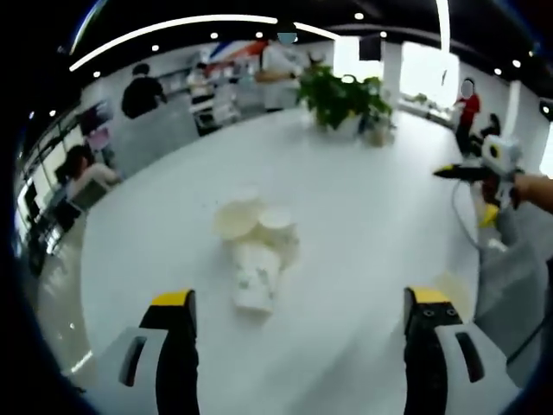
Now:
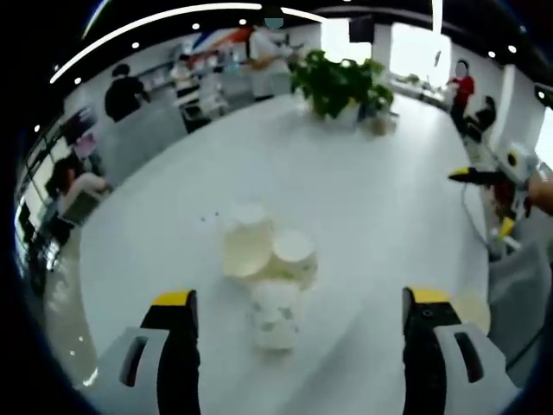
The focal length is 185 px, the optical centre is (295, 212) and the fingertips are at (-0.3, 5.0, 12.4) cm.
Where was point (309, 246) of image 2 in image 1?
[291, 220]
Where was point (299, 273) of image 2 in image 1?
[280, 244]
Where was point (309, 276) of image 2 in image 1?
[290, 250]
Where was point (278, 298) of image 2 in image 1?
[256, 259]
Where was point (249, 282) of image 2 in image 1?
[235, 246]
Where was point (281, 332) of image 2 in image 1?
[257, 291]
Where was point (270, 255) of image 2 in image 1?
[255, 224]
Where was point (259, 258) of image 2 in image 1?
[246, 228]
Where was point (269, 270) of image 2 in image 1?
[252, 237]
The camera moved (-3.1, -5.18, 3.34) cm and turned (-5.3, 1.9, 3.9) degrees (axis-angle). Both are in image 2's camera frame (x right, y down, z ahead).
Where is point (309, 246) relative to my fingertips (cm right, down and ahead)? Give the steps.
Same point in image 1: (291, 220)
Lens distortion: small
Corrected for the turn = (291, 220) rotated by (5.3, -1.9, -3.9) degrees = (285, 203)
Parallax in y = 203 - 246 = -43 px
Pixels from centre = 203 - 212 = -9 px
Depth = (focal length * move down - pixels from centre * move ahead) / parallax = (185 * (-5.18) - (-9) * 3.34) / (-43) = (-958.3 - (-30.06)) / (-43) = -928.24 / (-43) = 21.6 cm
Right of the camera = (x - centre x) * depth / focal length = (309 - 295) * 21.6 / 185 = 1.6 cm
Down from the camera = (y - centre y) * depth / focal length = (246 - 212) * 21.6 / 185 = 4.0 cm
Offset = (right, down, depth) - fingertips = (1.6, 4.0, 21.6) - (-0.3, 5.0, 12.4) = (1.9, -1.0, 9.2) cm
Between the fingers? no
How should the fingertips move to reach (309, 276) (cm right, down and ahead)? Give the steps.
Same point in image 1: (290, 250)
Lens distortion: small
Corrected for the turn = (290, 250) rotated by (5.3, -1.9, -3.9) degrees = (286, 233)
Parallax in y = 233 - 276 = -43 px
Pixels from centre = 233 - 212 = 21 px
Depth = (focal length * move down - pixels from centre * move ahead) / parallax = (185 * (-5.18) - 21 * 3.34) / (-43) = (-958.3 - 70.14) / (-43) = -1028.44 / (-43) = 23.9 cm
Right of the camera ≈ 1.9 cm
Down from the camera ≈ 8.6 cm
Offset = (right, down, depth) - fingertips = (1.9, 8.6, 23.9) - (-0.3, 5.0, 12.4) = (2.2, 3.6, 11.5) cm
Between the fingers? no
